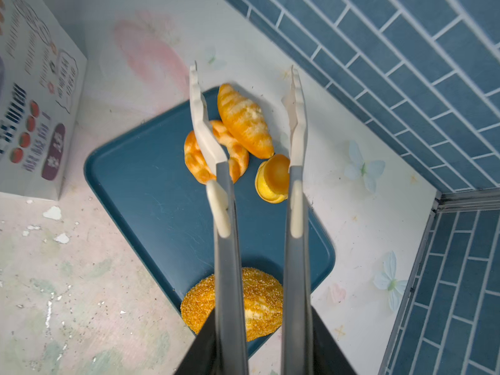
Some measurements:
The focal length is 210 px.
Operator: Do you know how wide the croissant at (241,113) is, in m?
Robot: Around 0.061 m.
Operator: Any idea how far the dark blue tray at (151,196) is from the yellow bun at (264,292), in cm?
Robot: Around 22.0 cm.
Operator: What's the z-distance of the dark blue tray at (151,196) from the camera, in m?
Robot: Around 0.330 m.
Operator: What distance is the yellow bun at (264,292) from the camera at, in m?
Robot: Around 0.308 m.
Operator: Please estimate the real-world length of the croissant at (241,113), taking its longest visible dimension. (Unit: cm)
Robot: Around 13.1 cm.
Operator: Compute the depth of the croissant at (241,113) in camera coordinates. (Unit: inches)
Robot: Around 12.7 in.
